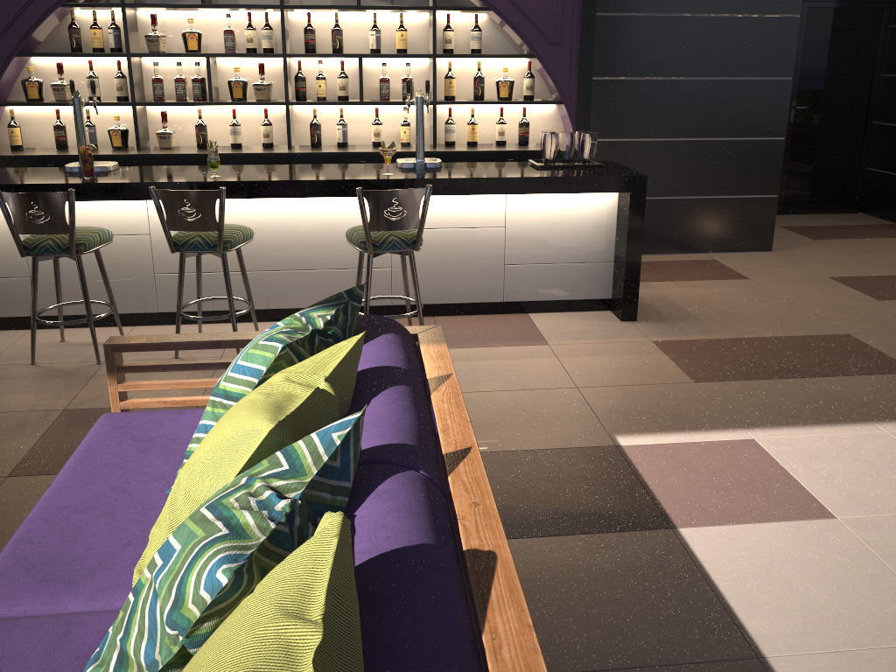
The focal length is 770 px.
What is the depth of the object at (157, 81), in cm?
573.7
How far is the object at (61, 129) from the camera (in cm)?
574.2
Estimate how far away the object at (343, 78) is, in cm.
587.6
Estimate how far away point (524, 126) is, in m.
6.067
